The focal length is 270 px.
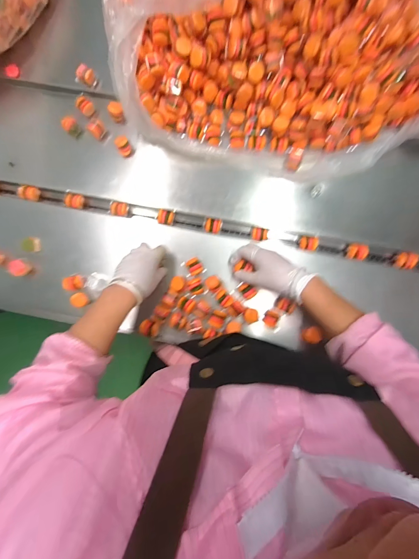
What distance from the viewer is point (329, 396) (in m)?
0.294

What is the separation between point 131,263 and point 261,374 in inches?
11.56

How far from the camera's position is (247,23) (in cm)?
47.0

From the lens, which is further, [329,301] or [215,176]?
[215,176]

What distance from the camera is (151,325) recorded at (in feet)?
1.763

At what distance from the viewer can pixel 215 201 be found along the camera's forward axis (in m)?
0.580

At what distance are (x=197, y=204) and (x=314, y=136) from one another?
0.917ft

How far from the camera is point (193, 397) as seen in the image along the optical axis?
10.86 inches

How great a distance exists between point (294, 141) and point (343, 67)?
14.5 centimetres

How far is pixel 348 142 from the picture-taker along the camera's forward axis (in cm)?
54.1

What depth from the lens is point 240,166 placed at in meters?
0.569

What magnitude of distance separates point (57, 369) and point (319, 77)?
0.674 meters

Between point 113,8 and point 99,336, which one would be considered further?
point 113,8

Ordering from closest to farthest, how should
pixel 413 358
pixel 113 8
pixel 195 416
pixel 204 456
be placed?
1. pixel 204 456
2. pixel 195 416
3. pixel 413 358
4. pixel 113 8

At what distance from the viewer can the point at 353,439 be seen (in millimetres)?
260

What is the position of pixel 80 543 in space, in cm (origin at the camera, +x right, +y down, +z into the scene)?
(-7.5, 15.3, 16.2)

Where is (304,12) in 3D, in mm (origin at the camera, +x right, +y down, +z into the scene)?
(167, -474, 466)

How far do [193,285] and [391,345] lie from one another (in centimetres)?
33.9

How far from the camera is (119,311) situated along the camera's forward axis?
44.6cm

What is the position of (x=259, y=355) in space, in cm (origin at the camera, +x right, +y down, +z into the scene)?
(8.5, 13.0, 47.3)

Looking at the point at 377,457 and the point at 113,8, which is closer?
the point at 377,457

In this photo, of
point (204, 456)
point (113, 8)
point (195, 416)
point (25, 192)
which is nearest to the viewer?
point (204, 456)
